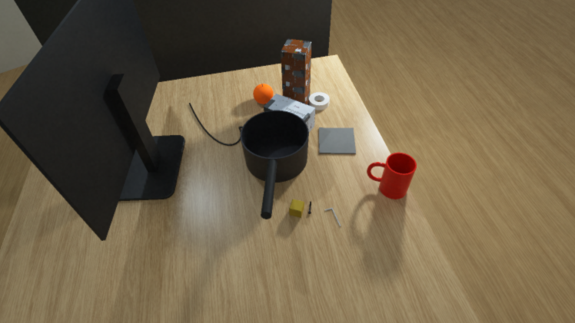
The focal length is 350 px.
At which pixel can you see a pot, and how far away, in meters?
(275, 143), 0.974 meters

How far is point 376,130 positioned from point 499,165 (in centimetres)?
116.8

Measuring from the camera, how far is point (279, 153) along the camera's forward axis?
950 millimetres

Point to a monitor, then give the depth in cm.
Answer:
[94, 107], 66.2 cm

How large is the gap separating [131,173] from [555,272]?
163.1 cm

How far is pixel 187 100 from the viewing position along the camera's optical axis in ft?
3.646

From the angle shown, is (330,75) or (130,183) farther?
(330,75)

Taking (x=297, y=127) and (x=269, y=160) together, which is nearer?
(x=269, y=160)

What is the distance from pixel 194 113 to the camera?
1065 millimetres

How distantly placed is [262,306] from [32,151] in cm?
48.1

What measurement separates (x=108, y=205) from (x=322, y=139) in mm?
558

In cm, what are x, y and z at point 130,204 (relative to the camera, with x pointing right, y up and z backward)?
(-38.9, -10.7, -85.8)

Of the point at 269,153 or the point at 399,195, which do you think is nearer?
the point at 399,195

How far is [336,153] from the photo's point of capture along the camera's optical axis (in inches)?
37.19

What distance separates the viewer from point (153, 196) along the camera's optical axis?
0.859 metres

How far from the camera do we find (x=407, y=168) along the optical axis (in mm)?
839

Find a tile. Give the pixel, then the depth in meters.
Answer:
(337, 140), 0.973 meters

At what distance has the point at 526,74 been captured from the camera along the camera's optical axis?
7.536 feet

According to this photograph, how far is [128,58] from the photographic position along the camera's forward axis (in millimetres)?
825

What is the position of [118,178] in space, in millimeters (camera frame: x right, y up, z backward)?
(-366, -37, -750)
